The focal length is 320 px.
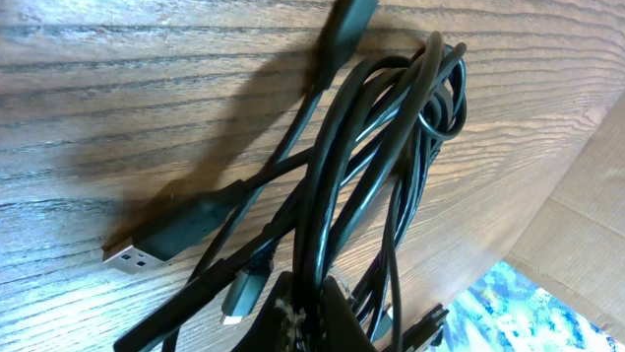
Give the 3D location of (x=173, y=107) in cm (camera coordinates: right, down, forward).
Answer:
(-4.0, -1.9, 9.1)

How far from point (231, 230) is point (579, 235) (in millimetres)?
902

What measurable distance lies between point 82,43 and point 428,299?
0.516m

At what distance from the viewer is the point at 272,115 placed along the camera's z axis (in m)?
0.114

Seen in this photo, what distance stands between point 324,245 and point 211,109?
53mm

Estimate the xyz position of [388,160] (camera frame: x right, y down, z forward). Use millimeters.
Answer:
(21, -4, 87)

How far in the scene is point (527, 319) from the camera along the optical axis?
2.835 feet

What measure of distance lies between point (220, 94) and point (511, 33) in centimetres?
19.4

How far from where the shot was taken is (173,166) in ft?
0.329

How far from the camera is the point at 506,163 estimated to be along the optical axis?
0.352 meters

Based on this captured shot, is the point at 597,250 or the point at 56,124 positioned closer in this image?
the point at 56,124

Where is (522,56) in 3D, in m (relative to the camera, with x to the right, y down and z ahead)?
(0.152, -0.086, 0.229)

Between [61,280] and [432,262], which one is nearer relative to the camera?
[61,280]

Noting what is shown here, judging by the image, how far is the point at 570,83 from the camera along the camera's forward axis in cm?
34.7

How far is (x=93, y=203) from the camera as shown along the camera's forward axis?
9.1 centimetres

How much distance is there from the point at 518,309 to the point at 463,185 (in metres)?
0.810

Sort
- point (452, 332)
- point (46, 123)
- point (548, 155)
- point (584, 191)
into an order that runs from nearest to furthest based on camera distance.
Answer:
point (46, 123) < point (548, 155) < point (584, 191) < point (452, 332)

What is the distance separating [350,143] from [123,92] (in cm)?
6.0

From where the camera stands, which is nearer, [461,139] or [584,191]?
[461,139]

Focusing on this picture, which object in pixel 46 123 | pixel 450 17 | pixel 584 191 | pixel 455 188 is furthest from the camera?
pixel 584 191

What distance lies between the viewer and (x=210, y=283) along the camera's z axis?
8.9 cm

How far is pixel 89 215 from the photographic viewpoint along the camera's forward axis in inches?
3.60

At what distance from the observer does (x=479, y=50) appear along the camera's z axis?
0.185 meters
